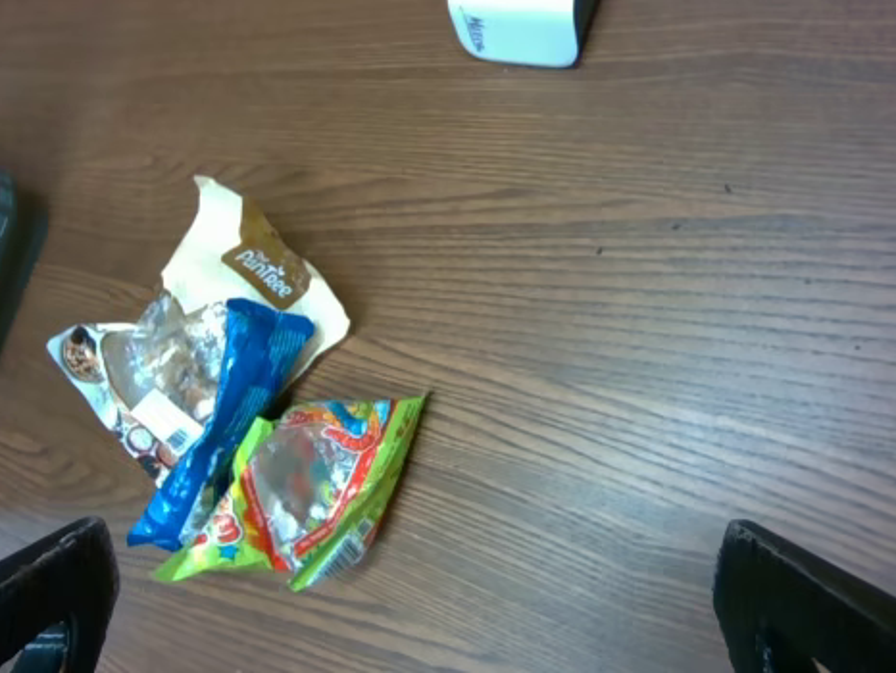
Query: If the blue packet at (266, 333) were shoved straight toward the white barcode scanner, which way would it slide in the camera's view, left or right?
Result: right
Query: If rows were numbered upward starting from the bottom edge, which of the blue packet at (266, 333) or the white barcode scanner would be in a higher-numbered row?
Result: the white barcode scanner
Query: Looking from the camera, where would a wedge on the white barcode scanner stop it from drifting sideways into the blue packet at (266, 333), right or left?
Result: left
